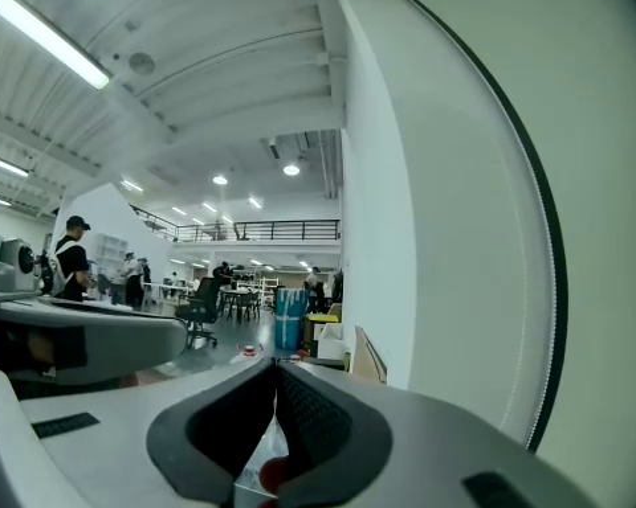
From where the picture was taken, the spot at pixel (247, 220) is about 5.291 m away.
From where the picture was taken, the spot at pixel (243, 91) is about 1.537 m away.
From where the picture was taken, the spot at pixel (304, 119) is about 1.733 m away.
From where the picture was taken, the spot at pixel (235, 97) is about 1.581 m away.
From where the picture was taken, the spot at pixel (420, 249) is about 0.235 m away.
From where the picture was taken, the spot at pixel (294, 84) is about 1.543 m away.
